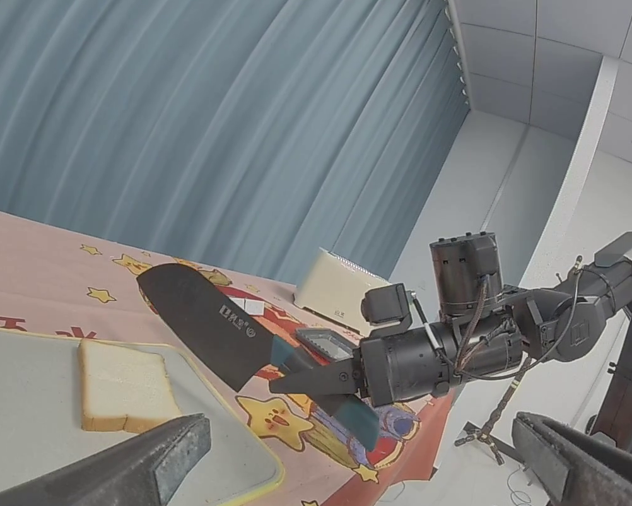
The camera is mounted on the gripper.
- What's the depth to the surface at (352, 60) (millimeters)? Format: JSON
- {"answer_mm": 1559}
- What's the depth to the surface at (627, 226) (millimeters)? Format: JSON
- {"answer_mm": 2074}
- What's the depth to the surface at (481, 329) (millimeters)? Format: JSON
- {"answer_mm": 241}
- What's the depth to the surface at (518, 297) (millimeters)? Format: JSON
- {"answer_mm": 255}
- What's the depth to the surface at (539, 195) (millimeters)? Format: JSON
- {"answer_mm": 2538}
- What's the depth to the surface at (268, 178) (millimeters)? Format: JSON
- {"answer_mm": 1503}
